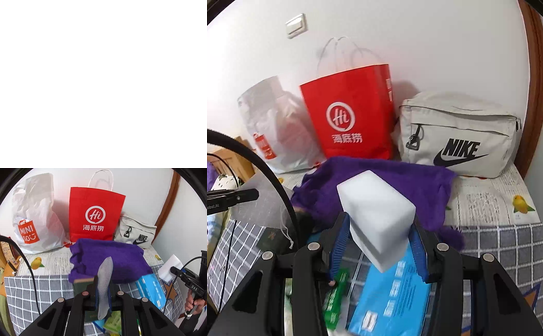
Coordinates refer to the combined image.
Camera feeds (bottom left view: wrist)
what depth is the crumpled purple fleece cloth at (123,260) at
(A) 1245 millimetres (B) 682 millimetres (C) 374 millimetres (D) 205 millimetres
C
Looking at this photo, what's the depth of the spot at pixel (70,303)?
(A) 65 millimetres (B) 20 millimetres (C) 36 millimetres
A
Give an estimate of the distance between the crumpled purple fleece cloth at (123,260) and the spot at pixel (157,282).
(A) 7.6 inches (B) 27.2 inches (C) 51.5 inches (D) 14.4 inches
A
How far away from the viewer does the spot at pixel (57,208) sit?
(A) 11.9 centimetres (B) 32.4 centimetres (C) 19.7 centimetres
B
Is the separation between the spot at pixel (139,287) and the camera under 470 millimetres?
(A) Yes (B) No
A
